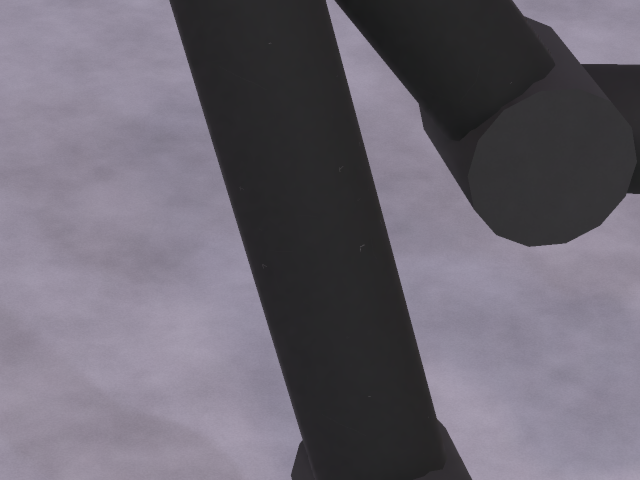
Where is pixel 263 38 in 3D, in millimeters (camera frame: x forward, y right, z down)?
(627, -15, -53)

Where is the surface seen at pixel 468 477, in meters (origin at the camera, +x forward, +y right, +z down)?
(0.729, 0.045, 0.072)

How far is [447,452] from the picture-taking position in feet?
2.39

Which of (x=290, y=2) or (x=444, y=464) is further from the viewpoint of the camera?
(x=444, y=464)

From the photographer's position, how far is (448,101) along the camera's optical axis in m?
0.70

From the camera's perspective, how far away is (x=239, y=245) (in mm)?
1111

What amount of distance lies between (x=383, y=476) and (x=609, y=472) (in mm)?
268

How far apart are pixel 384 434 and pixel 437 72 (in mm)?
106

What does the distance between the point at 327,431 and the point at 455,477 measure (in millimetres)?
45

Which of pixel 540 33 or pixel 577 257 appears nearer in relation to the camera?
pixel 540 33

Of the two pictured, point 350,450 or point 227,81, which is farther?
point 350,450

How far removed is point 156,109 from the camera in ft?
4.07

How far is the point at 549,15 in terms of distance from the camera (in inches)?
53.92

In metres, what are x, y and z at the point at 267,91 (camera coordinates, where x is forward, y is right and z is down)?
(0.635, -0.014, -0.039)

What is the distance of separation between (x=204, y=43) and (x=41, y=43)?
0.69 meters

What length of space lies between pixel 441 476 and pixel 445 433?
40 millimetres

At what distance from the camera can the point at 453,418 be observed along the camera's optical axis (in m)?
0.98

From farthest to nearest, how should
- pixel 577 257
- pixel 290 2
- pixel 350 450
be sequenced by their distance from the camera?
pixel 577 257
pixel 350 450
pixel 290 2

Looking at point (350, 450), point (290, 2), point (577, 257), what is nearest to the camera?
point (290, 2)

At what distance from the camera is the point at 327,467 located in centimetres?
70.6

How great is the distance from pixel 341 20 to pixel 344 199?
70.5 centimetres

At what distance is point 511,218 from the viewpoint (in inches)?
28.13

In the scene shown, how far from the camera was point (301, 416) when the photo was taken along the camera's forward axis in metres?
0.70
